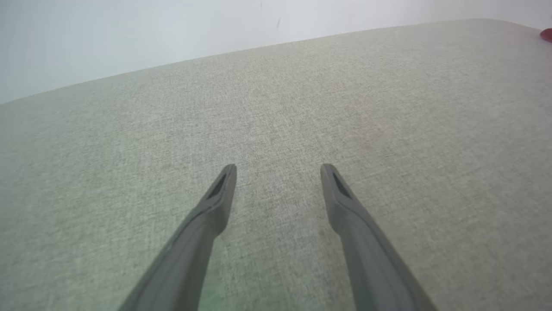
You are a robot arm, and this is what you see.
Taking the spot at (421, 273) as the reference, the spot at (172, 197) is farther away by 2.7 cm.
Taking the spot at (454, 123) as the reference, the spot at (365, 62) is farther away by 7.2 cm.
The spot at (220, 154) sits 13.7 cm from the camera.
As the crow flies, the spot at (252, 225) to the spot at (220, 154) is 5.5 cm.
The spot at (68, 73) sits 39.2 cm from the camera.
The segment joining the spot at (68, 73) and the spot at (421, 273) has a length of 60.9 cm.
